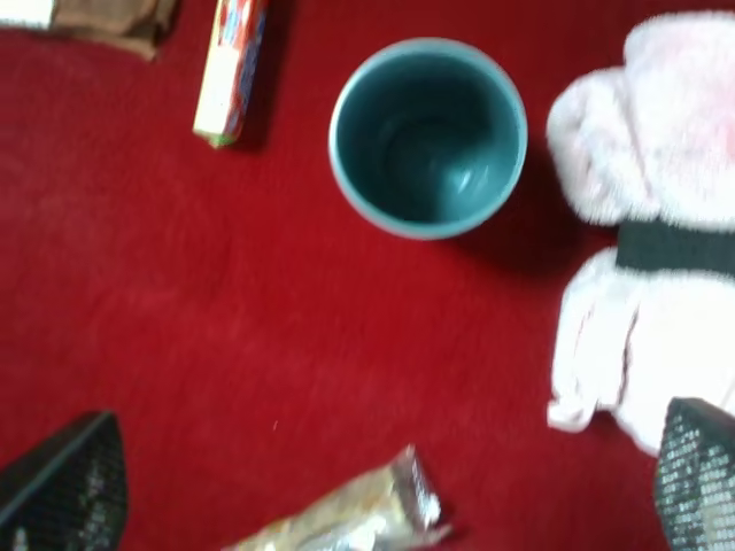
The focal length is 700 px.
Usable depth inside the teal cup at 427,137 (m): 0.114
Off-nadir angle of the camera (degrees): 7
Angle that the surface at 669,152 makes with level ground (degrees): 46
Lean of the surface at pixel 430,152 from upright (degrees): 86
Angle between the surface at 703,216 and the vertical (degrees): 47
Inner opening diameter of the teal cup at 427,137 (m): 0.066
